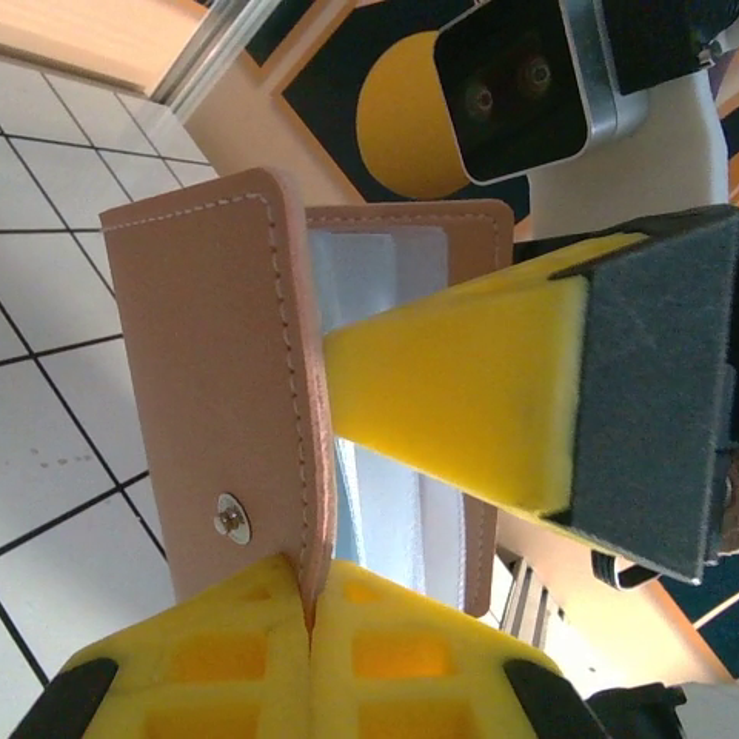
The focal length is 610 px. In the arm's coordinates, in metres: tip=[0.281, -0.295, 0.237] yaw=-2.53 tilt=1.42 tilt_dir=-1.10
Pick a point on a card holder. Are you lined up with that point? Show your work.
Card holder: at (217, 370)
Where the gripper would land if lowered vertically: (300, 594)
Offset right in the image ≈ -0.028 m
Offset up in the image ≈ 0.021 m
Image right, in the arm's axes = (cos(yaw), sin(yaw)) = (cos(-2.53), sin(-2.53)) = (-0.819, -0.574)
Image up, in the arm's axes = (-sin(yaw), cos(yaw)) = (0.574, -0.819)
Move = offset right × image right + offset up × image up = -0.028 × (-0.819, -0.574) + 0.021 × (0.574, -0.819) = (0.035, -0.001) m
Goal = tip + move = (0.281, -0.295) + (0.035, -0.001) = (0.316, -0.296) m
Length of the move = √(0.035² + (-0.001)²) = 0.035 m
Lined up (within 0.02 m)? 0.035 ≥ 0.02, so no
